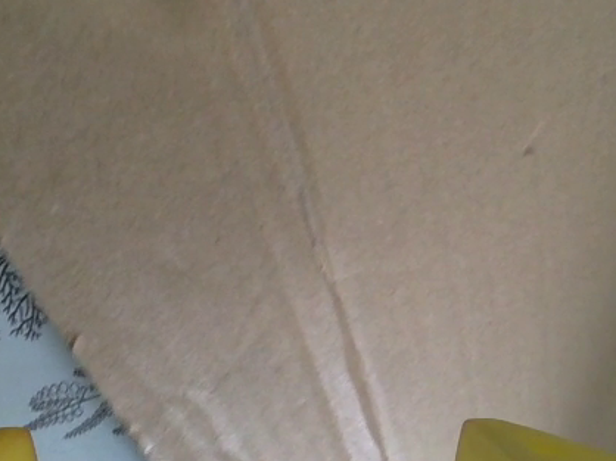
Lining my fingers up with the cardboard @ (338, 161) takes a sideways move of 28 mm to the right.
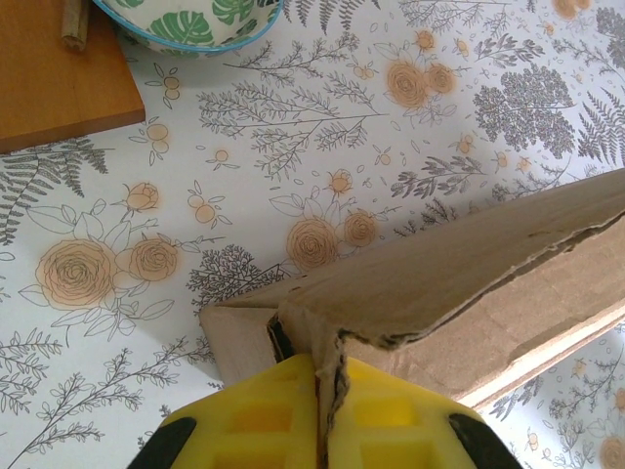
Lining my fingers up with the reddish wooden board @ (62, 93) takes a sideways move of 146 mm to the left.
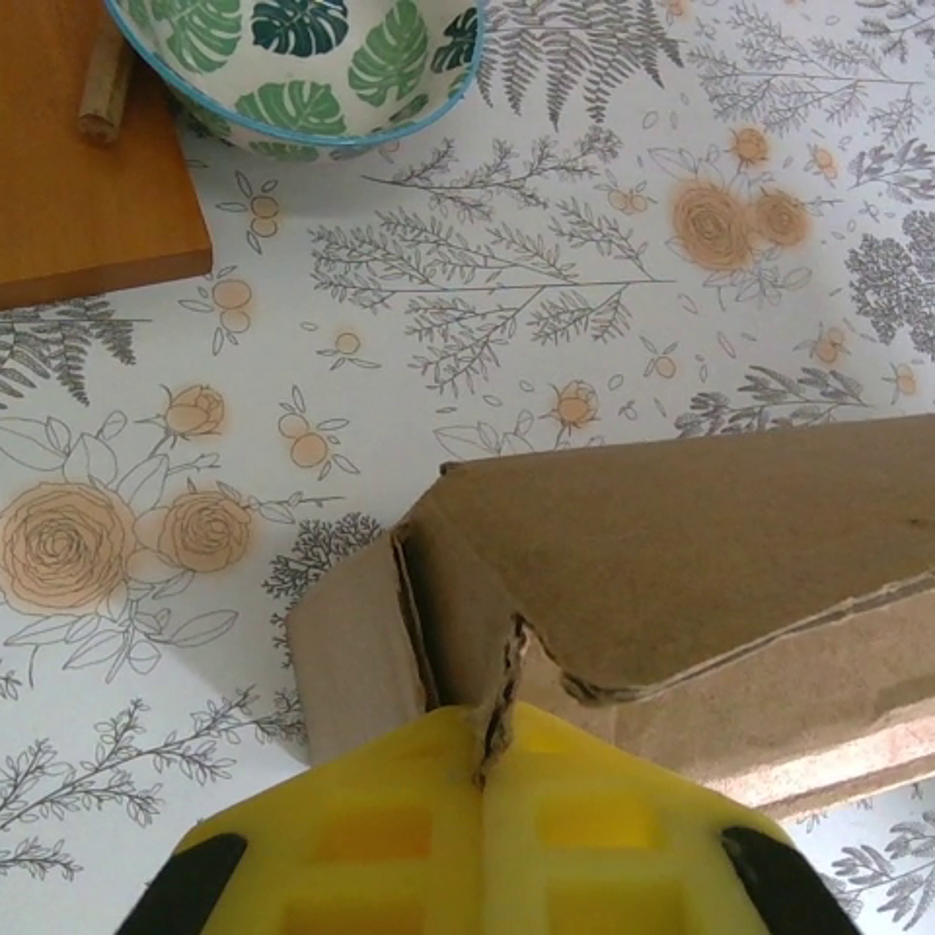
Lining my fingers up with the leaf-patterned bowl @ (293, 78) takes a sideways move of 68 mm to the left.
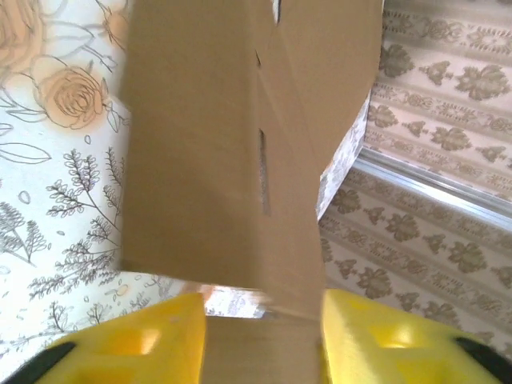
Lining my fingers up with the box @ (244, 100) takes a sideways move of 13 mm to the left.
